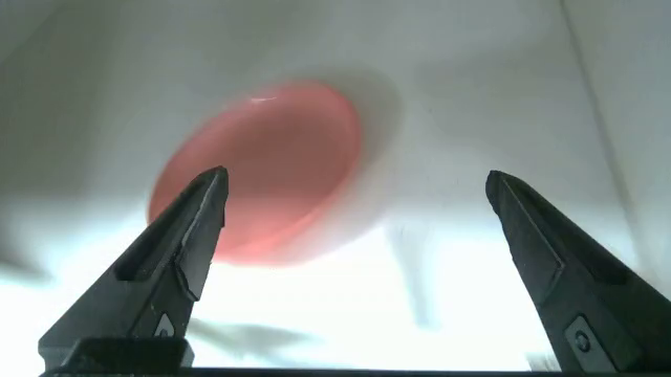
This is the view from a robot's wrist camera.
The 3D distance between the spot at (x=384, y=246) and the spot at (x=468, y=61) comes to 0.194 m.
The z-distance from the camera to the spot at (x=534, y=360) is 0.174 m.
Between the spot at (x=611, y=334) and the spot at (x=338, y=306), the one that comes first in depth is the spot at (x=611, y=334).
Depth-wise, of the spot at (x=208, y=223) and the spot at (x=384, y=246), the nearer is the spot at (x=208, y=223).
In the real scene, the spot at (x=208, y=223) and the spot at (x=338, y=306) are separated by 0.132 m, point to point.
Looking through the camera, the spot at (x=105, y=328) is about 0.063 m away.
